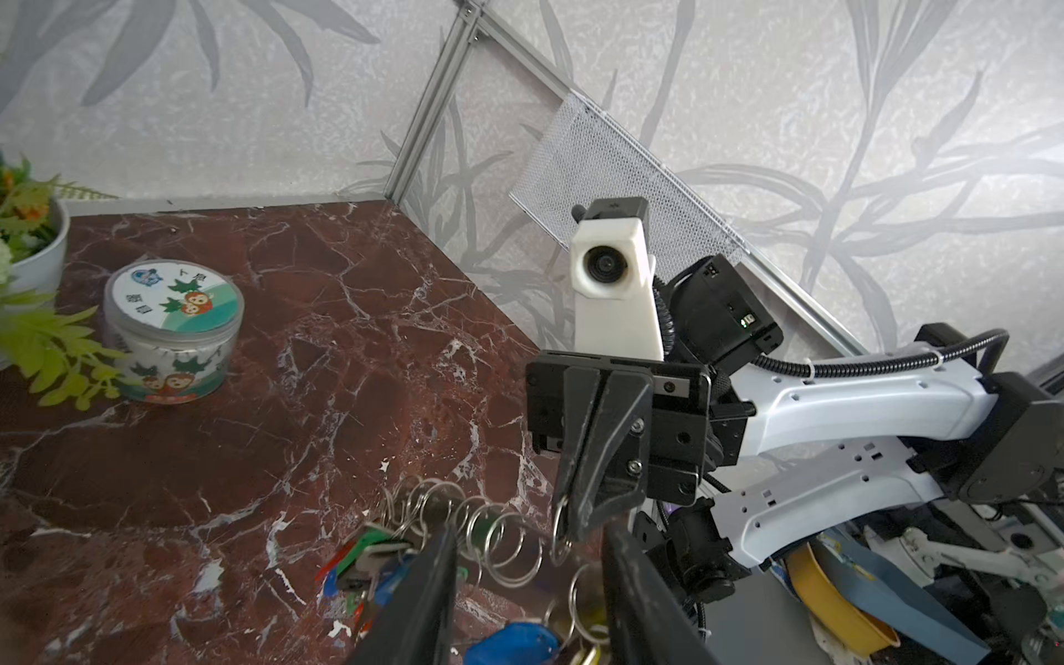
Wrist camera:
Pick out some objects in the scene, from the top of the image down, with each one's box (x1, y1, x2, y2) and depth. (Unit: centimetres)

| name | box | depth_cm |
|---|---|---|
| round plastic container | [104, 260, 244, 404] | 29.0 |
| blue plastic object | [813, 529, 990, 665] | 62.9 |
| yellow plastic basin | [786, 543, 900, 658] | 62.9 |

